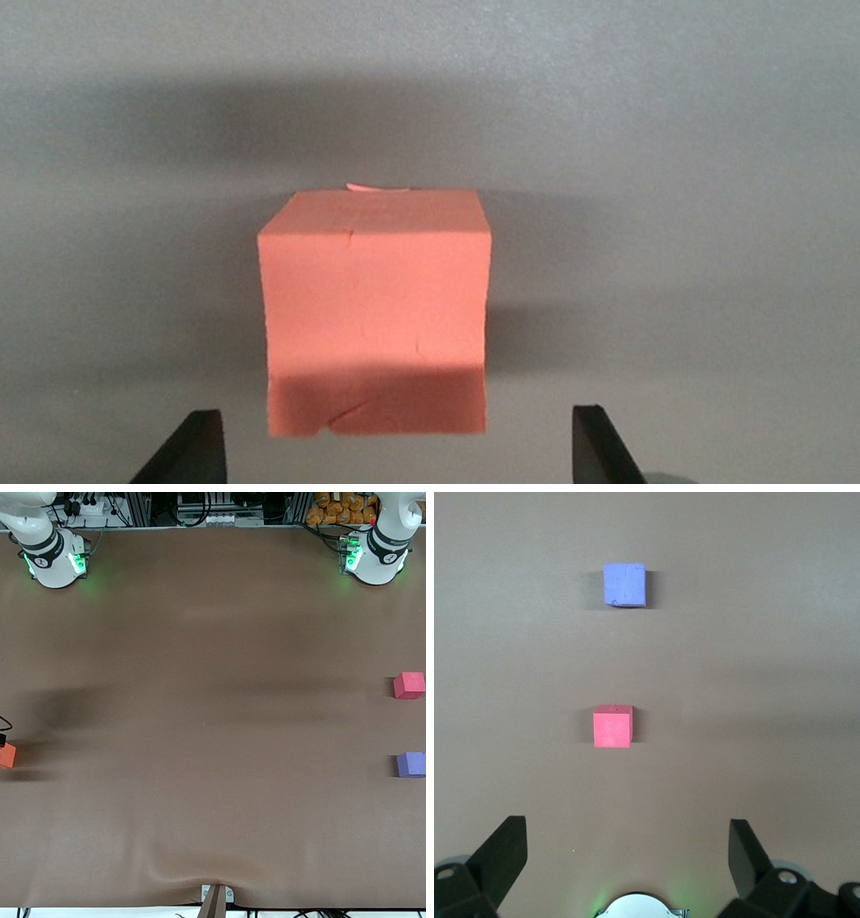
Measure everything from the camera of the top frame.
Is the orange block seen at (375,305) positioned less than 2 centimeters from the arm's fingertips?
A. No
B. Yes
A
